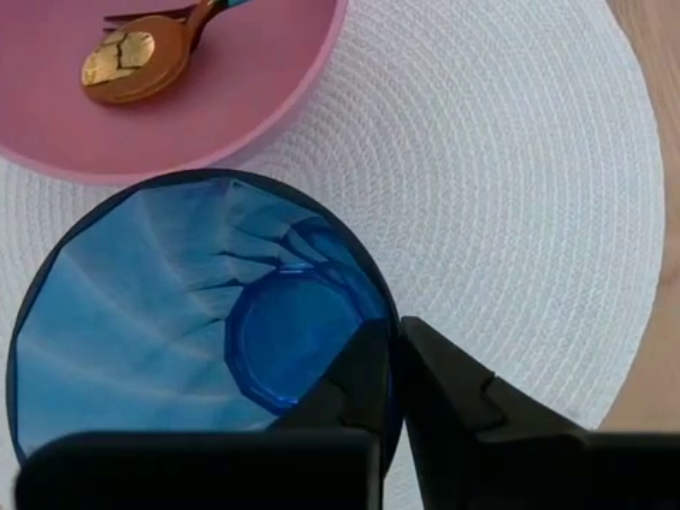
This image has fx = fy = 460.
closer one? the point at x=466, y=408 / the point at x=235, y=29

the point at x=466, y=408

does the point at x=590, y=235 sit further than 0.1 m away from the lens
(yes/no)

yes

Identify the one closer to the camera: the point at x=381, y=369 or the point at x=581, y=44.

the point at x=381, y=369

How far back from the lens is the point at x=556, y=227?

0.213 m

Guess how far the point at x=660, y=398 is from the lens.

0.209 m

